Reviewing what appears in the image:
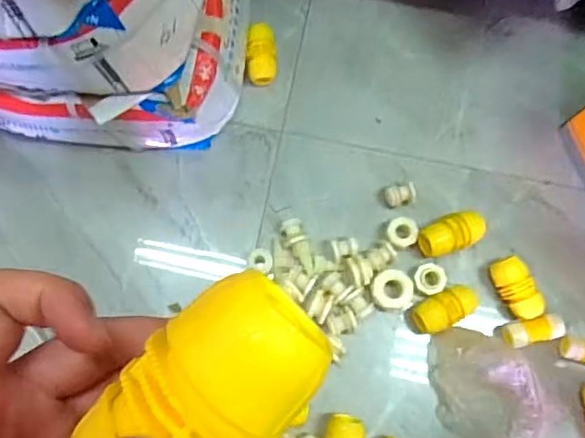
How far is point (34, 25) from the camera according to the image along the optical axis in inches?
19.21

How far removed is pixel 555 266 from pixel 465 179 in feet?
0.556

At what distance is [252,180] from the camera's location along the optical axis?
74.9 centimetres

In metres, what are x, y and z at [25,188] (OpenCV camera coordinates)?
(-0.372, -0.043, 0.734)

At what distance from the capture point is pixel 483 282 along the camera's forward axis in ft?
2.391

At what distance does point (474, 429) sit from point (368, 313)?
19.1 centimetres

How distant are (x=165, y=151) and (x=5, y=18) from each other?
29.3 centimetres

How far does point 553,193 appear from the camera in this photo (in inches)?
30.01

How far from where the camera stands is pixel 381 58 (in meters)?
0.781

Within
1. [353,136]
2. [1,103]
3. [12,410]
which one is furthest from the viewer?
[353,136]

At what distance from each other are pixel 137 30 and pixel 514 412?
630 millimetres

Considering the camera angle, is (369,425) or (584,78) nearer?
(369,425)

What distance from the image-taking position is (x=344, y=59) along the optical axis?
0.786m

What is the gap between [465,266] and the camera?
0.736 meters

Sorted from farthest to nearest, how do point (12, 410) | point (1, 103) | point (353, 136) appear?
point (353, 136) > point (1, 103) > point (12, 410)

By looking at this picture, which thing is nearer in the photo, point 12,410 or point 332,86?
point 12,410

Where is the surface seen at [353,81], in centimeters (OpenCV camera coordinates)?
(8.7, -19.6, 78.1)

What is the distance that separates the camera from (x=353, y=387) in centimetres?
68.6

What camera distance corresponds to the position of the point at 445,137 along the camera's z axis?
0.768m

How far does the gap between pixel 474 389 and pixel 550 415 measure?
9.7 centimetres

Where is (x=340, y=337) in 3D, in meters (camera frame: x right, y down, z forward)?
(0.060, 0.150, 0.687)

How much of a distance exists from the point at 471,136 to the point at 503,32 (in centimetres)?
17.1

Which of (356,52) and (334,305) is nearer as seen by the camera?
(334,305)
